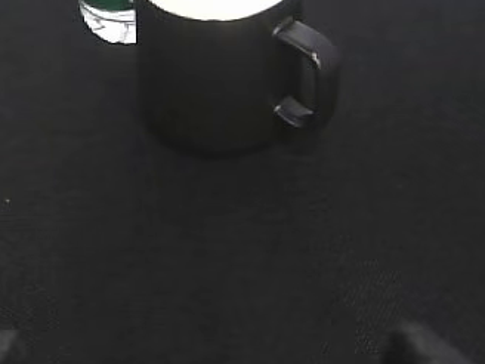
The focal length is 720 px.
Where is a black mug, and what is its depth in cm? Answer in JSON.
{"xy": [222, 37], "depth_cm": 30.7}
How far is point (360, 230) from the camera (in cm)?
32.7
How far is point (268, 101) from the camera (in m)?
0.339
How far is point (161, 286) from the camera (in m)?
0.313
